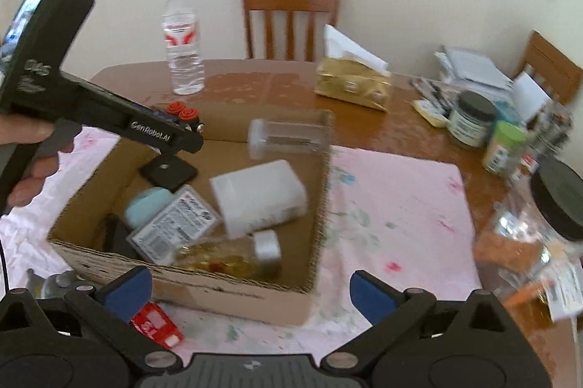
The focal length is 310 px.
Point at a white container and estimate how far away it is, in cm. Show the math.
Position in the image: (258, 197)
Edges: (219, 209), (301, 182)
Size in the image = sqrt((301 - 219)^2 + (209 - 182)^2) = 86 px
Actual size: about 8.4 cm
Depth = focal length * actual size / size in the image = 310 * 8.4 / 86 = 30.3 cm
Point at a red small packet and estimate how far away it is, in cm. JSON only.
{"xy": [155, 325], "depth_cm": 24.1}
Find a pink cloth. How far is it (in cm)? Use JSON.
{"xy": [399, 214], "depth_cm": 33.7}
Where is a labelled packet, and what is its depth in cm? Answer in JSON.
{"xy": [176, 222], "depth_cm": 30.3}
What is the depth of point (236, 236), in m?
0.29
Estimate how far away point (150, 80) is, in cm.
62.2
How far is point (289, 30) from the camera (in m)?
1.10
